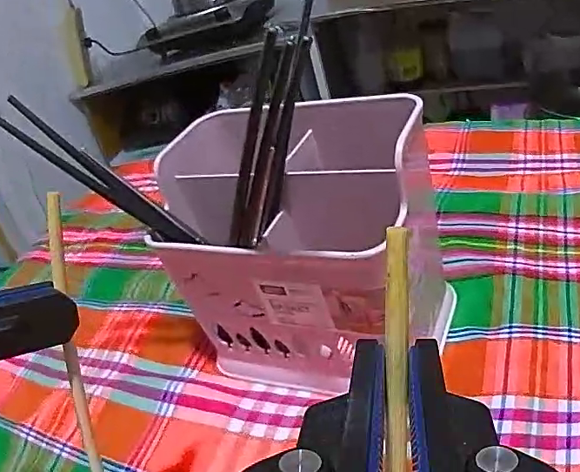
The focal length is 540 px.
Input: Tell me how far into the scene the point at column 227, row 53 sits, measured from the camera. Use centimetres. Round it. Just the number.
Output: 128
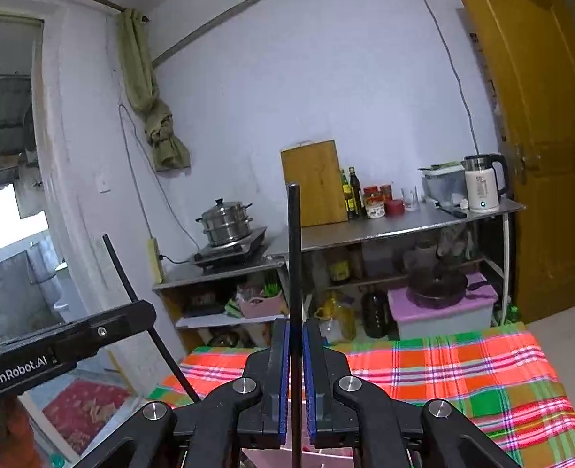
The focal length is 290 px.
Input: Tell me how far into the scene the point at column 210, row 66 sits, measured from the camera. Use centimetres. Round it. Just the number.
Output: 154
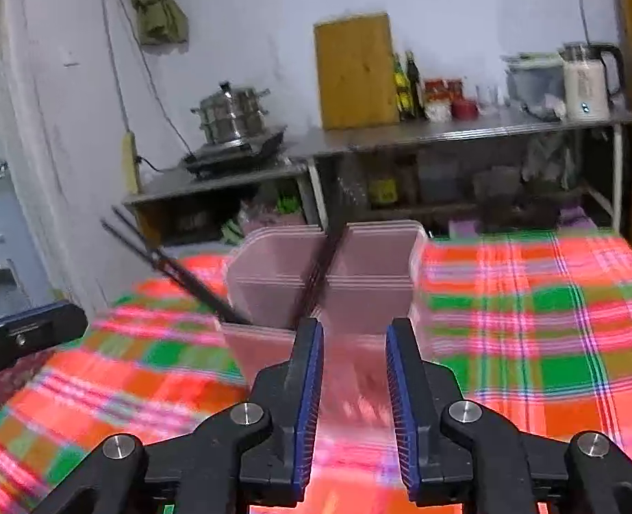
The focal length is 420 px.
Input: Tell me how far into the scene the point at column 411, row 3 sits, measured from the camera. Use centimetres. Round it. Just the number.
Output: 140
